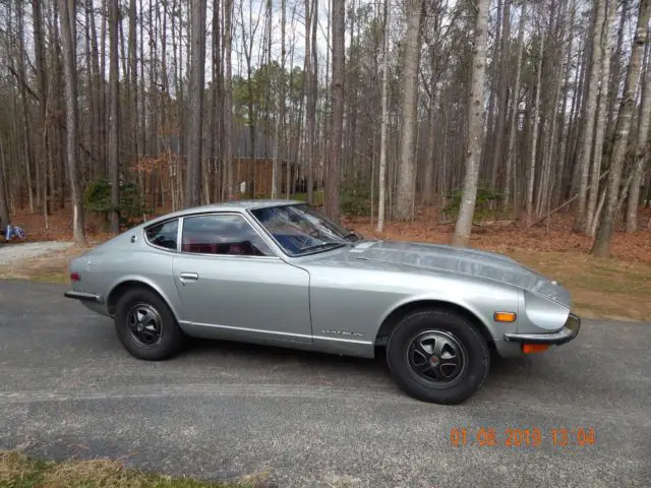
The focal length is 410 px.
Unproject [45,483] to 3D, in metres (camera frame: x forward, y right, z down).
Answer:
(2.15, -1.46, 1.24)

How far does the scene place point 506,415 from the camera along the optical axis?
2.92 m

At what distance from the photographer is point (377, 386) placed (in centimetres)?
336

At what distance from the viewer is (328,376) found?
3.56 meters

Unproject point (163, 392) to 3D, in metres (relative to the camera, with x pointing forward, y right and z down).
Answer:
(3.29, -1.29, 1.18)

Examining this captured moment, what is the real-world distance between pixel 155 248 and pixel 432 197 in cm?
2897

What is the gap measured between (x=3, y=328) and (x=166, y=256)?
8.63 feet

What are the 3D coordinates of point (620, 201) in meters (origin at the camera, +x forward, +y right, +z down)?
(9.23, 6.58, -0.94)

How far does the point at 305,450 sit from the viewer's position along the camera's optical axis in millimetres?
2516

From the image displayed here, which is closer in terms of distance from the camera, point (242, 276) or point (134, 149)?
point (242, 276)

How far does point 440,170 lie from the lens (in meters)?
33.0

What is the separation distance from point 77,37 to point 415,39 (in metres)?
15.9

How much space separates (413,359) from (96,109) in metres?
24.9

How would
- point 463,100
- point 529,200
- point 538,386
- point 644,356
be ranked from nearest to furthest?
point 538,386, point 644,356, point 529,200, point 463,100

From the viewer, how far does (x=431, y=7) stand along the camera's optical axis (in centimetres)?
1506

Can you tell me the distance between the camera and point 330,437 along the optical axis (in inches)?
105

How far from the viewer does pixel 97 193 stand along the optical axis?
15.3 m

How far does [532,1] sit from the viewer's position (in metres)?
17.2

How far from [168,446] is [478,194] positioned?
50.6 feet

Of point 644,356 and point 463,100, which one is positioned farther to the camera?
point 463,100

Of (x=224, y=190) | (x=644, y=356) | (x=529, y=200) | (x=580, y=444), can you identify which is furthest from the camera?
(x=224, y=190)

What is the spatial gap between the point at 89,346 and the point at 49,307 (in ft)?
6.34
